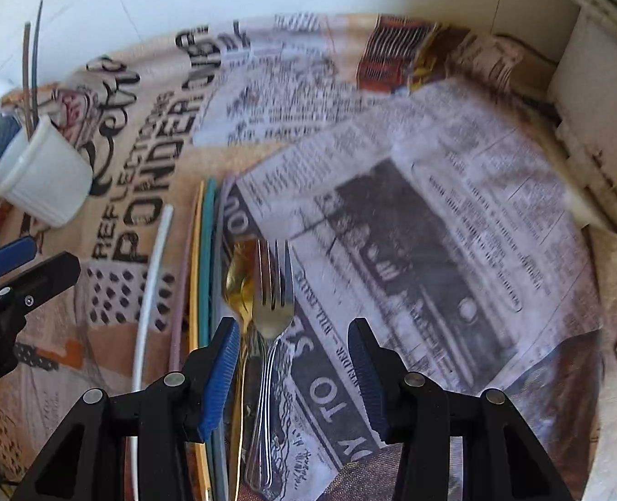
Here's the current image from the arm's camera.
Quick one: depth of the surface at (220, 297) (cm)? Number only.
17.2
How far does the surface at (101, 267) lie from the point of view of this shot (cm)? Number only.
19.0
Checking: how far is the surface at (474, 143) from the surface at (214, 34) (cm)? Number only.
28.5
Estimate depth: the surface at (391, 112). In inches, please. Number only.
8.8
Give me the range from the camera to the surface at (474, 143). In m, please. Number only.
0.208
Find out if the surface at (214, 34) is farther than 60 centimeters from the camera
no
